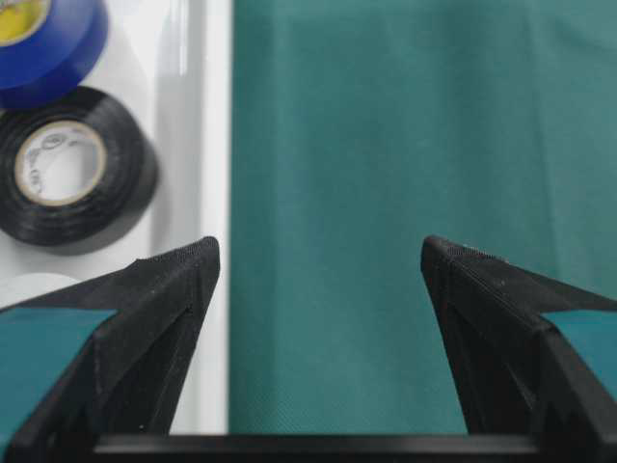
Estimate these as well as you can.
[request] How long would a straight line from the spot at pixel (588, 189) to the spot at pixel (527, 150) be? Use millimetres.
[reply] Roughly 29 millimeters.
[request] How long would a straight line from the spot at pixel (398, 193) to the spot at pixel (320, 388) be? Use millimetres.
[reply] Roughly 87 millimeters.
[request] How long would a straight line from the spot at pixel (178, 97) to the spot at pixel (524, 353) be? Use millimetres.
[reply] Roughly 218 millimeters.
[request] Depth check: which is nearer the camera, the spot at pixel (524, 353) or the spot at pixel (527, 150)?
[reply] The spot at pixel (524, 353).
